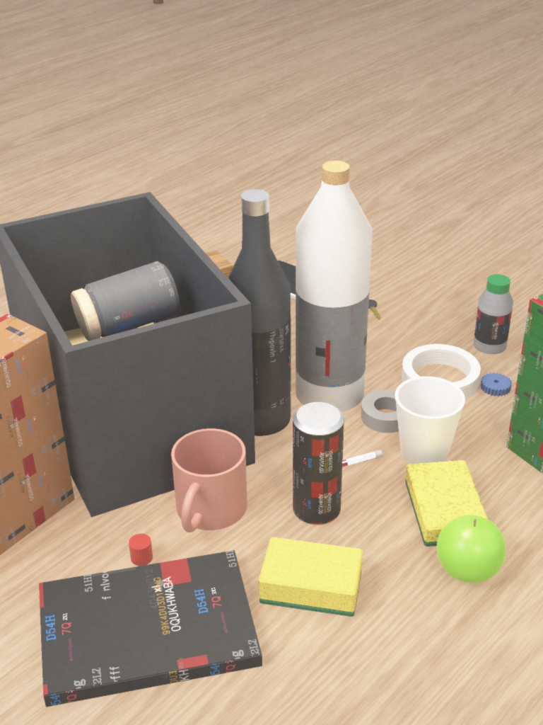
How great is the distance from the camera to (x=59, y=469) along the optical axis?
3.569ft

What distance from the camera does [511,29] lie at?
251.0 cm

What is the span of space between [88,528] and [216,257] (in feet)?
1.701

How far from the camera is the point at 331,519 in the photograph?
42.82 inches

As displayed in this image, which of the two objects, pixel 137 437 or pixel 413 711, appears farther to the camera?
pixel 137 437

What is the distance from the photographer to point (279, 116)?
205.6 centimetres

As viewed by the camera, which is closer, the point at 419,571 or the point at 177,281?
the point at 419,571

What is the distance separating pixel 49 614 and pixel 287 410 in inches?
15.29

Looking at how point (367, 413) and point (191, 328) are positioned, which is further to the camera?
point (367, 413)

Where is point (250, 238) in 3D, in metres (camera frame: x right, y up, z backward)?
(-0.023, 0.135, -1.088)

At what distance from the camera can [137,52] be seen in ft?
7.877

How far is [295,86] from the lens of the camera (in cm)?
219.6

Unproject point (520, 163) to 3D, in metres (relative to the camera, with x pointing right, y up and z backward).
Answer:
(0.459, 0.366, -1.853)

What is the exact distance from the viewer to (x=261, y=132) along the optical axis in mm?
1988

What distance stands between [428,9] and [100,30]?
0.862m

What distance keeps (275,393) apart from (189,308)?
148mm

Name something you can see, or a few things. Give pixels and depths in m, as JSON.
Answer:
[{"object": "cup", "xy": [428, 430], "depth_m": 1.122}, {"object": "gear", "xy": [495, 384], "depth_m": 1.280}]

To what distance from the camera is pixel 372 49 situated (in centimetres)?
239.7
